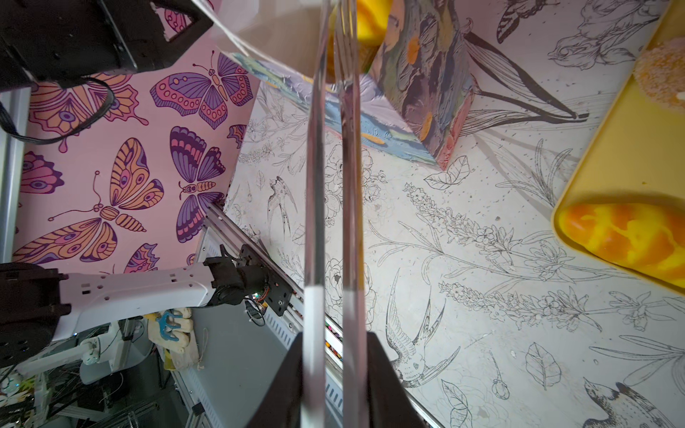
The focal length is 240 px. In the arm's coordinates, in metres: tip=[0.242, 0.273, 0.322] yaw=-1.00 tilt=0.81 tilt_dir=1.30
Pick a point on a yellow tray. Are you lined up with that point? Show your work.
Yellow tray: pixel (608, 147)
Going straight down, the gripper lands at: (462, 269)
Offset right in the picture ~ 0.154 m
Offset up in the picture ~ 0.136 m
Picture right, in the arm's axes = (cos(yaw), sin(yaw)) = (cos(-1.00), sin(-1.00)) = (0.540, -0.841)
Picture up, in the arm's axes = (-sin(yaw), cos(yaw)) = (0.841, 0.540)
Move = offset right * picture right + offset up * picture up = 0.154 * (0.540, -0.841) + 0.136 * (0.841, 0.540) = (0.198, -0.056) m
New position = tip + move = (0.242, 0.273) + (0.198, -0.056) = (0.440, 0.217) m
Length of the move = sqrt(0.198**2 + (-0.056)**2) = 0.206 m
Lined up (within 0.02 m)? 0.206 >= 0.02, so no
